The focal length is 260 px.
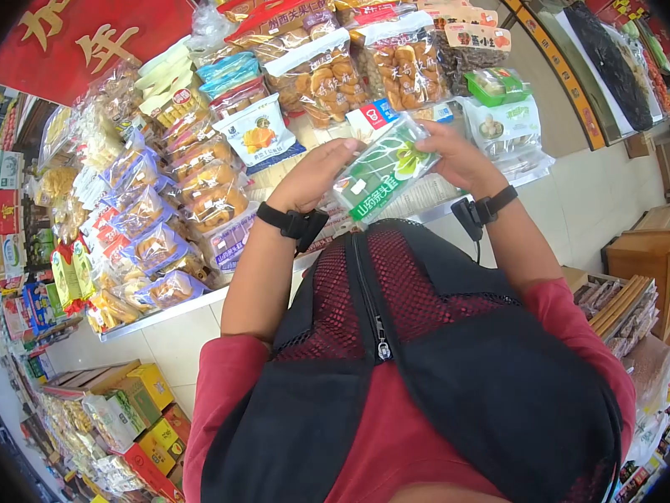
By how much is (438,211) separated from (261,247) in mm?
408

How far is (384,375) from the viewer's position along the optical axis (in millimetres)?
183

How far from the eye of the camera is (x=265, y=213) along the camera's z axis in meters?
0.334

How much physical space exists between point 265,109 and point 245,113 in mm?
45

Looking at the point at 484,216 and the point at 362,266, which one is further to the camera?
the point at 484,216

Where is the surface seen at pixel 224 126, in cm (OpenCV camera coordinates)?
(-23.9, -26.6, 47.0)

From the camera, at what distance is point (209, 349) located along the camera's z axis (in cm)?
29.2

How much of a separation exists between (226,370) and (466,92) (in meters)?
0.706

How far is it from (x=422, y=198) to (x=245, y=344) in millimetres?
480

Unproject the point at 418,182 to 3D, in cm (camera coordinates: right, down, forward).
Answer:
(19.4, -15.9, 56.2)

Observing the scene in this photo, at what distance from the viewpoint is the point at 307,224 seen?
37.7cm

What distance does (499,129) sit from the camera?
0.428 meters

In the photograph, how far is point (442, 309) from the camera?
0.686 ft

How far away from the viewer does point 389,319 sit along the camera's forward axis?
219mm

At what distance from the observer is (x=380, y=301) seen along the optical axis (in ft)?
0.785

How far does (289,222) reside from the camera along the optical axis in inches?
13.13

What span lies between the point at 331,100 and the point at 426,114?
0.706 ft

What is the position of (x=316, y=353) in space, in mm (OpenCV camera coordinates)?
(-16, 90, 215)

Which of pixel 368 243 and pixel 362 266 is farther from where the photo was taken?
pixel 368 243

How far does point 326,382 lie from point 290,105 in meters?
0.569
